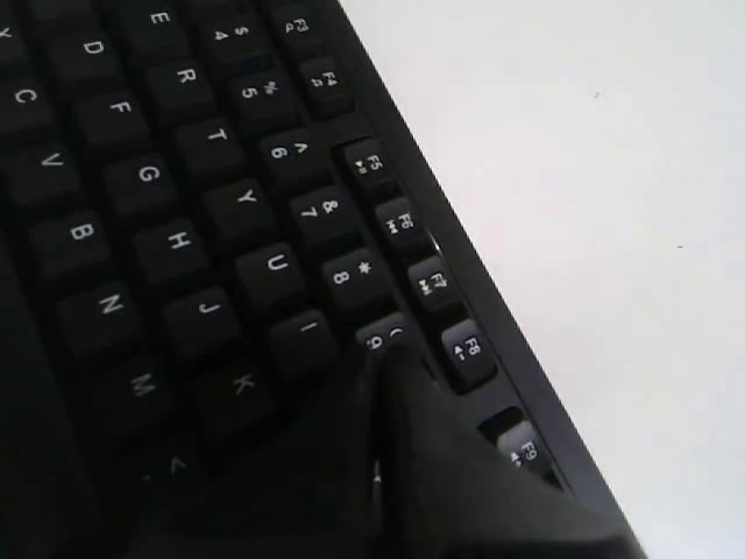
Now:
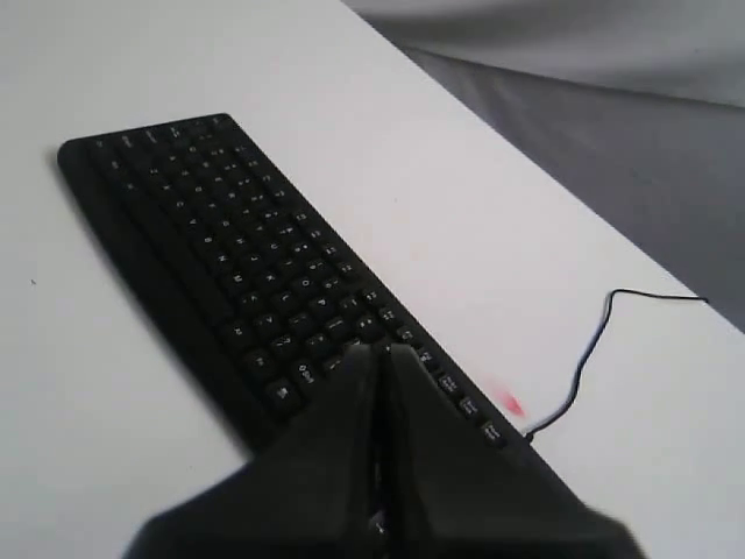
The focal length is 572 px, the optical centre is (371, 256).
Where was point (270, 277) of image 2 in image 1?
[247, 379]
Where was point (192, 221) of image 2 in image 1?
[50, 161]
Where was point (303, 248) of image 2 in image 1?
[359, 271]
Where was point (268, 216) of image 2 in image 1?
[280, 151]
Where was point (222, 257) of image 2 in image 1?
[116, 301]
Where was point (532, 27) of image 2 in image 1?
out of view
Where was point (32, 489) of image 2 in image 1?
out of view
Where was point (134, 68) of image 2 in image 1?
out of view
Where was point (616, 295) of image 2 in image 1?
out of view
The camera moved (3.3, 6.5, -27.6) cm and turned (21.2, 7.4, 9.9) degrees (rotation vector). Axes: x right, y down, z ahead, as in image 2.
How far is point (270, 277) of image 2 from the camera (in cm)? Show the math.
Match in image 1: (247, 379)
Lens distortion: small
Without the rotation = (247, 379) rotated by (-21.2, -7.4, -9.9) degrees = (186, 676)
Disparity in y = 676 − 277 = 399 px
Pixels from centre = 676 − 256 = 420 px
Depth = (focal length × move down − pixels from centre × move ahead) / disparity = (572 × 6.5 − 420 × (-27.6)) / 399 = (3718 − (-11592)) / 399 = 15310 / 399 = 38.4 cm
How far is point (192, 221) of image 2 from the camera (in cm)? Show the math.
Match in image 1: (50, 161)
Lens distortion: small
Without the rotation = (50, 161) rotated by (-21.2, -7.4, -9.9) degrees = (-60, 447)
Disparity in x = -60 − 192 = -252 px
Pixels from centre = -60 − 371 = -431 px
Depth = (focal length × move right − pixels from centre × move ahead) / disparity = (572 × 3.3 − (-431) × (-27.6)) / (-252) = (1887.6 − 11895.6) / (-252) = -10008 / (-252) = 39.7 cm
